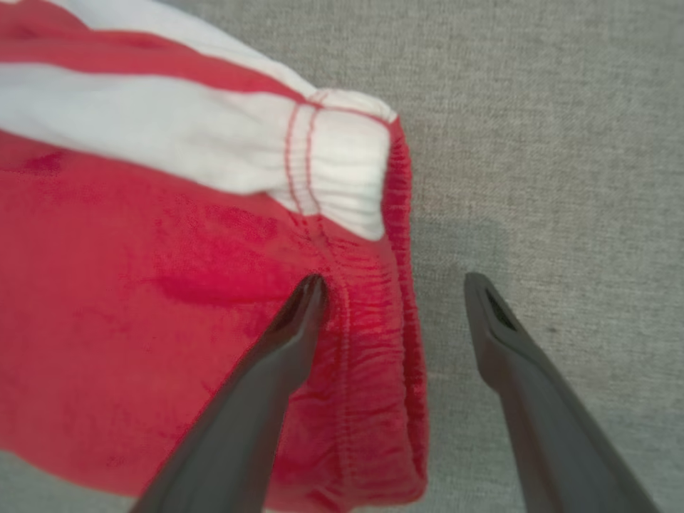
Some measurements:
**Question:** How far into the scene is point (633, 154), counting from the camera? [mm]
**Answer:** It's 98 mm away.

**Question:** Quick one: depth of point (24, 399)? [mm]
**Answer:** About 139 mm from the camera.

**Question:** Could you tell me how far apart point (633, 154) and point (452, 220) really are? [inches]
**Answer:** ~2.4 in

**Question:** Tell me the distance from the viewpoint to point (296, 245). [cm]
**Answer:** Its depth is about 11.3 cm.

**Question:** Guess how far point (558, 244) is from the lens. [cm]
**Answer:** The camera is 10.3 cm from point (558, 244).

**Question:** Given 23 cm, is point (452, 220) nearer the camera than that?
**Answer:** Yes

